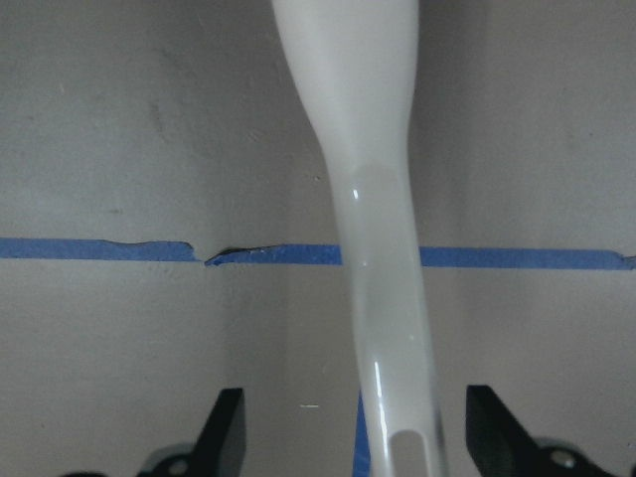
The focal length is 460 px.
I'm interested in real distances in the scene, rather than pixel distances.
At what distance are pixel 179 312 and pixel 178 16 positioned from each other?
0.13 m

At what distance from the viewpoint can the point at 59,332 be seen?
0.22 metres

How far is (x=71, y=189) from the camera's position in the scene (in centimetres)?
19.3

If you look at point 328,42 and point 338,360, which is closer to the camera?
point 328,42

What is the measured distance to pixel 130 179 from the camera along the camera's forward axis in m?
0.19

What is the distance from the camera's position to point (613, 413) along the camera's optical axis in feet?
0.82

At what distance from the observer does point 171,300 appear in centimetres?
21.7

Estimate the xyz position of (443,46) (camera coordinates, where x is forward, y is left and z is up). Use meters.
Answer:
(0.169, -0.044, 0.070)

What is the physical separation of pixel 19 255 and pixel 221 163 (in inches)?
4.09

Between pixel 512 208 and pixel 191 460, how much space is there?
158 mm

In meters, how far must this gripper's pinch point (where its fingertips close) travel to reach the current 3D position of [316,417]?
0.10

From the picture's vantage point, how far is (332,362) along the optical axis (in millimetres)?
233

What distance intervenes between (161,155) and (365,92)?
10.2 cm

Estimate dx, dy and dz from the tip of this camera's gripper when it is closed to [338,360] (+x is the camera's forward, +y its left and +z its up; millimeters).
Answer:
(73, 4, -3)

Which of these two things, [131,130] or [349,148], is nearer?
[349,148]

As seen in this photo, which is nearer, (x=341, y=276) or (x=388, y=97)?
(x=388, y=97)

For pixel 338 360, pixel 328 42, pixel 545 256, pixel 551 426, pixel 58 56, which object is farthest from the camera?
pixel 551 426

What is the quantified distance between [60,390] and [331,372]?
142mm

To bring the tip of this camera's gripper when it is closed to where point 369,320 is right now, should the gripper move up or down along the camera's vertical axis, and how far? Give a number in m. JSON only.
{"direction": "up", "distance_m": 0.036}

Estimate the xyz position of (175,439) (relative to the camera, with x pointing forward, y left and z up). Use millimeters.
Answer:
(255, 83, -114)

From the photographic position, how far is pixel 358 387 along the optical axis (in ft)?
0.79

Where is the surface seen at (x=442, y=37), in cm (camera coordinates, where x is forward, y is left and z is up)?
(16.8, -4.3, 7.3)

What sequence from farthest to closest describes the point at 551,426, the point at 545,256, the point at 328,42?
the point at 551,426
the point at 545,256
the point at 328,42

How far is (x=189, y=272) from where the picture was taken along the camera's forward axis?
210 mm

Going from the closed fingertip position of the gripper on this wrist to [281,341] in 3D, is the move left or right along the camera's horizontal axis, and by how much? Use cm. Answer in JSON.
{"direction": "left", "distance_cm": 3.2}

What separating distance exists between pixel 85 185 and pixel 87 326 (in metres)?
0.07

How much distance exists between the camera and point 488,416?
0.424 feet
